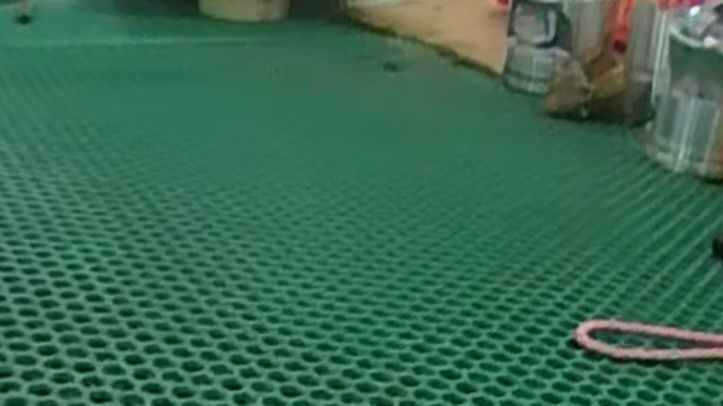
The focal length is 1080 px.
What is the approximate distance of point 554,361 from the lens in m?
0.48

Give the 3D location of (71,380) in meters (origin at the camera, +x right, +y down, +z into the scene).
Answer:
(-0.114, 0.070, 0.418)

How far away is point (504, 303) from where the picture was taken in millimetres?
530

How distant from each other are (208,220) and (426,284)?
0.430 feet

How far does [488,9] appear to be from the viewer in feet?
4.12

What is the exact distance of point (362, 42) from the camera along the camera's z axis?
108.2 centimetres

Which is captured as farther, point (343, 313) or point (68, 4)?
point (68, 4)

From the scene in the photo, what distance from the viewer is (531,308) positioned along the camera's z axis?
0.53 meters

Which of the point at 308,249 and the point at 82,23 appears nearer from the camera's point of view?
the point at 308,249

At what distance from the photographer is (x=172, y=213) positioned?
0.59 m

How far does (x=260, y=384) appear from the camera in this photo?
0.44m

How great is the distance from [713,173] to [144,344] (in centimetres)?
46.7

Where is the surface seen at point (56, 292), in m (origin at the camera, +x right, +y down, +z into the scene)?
(-0.141, 0.041, 0.489)

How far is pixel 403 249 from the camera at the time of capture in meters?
0.58

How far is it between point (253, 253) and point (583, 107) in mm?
412

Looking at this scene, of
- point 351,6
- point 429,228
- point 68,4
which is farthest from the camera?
point 351,6

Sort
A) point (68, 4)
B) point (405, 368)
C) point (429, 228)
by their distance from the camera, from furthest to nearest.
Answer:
point (68, 4) > point (429, 228) > point (405, 368)

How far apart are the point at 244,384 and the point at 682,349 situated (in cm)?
20.9

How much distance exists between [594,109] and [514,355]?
17.21 inches

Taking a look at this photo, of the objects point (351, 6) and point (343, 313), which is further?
point (351, 6)

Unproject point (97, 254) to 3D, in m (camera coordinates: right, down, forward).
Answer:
(-0.132, 0.026, 0.534)

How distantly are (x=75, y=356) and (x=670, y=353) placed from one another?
0.27 meters

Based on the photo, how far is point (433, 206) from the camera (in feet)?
2.13
